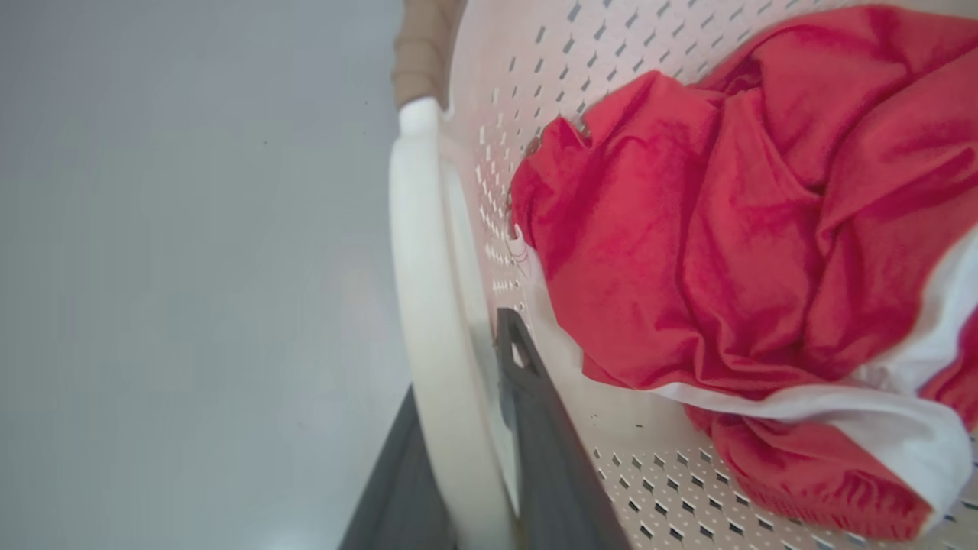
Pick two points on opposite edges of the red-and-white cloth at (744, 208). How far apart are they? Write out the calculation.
True size ~ 19.4 cm
Opposite edges: (744, 45), (744, 490)
Apparent size = 490 - 45 = 445 px
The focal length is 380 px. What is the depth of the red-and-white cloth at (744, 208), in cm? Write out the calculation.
Depth = focal length * true size / apparent size = 380 * 19.4 / 445 = 16.6 cm
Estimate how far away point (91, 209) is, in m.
0.218
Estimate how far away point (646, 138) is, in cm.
17.8
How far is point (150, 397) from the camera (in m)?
0.219
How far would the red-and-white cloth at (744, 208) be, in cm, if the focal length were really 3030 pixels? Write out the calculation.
Depth = focal length * true size / apparent size = 3030 * 19.4 / 445 = 132.1 cm
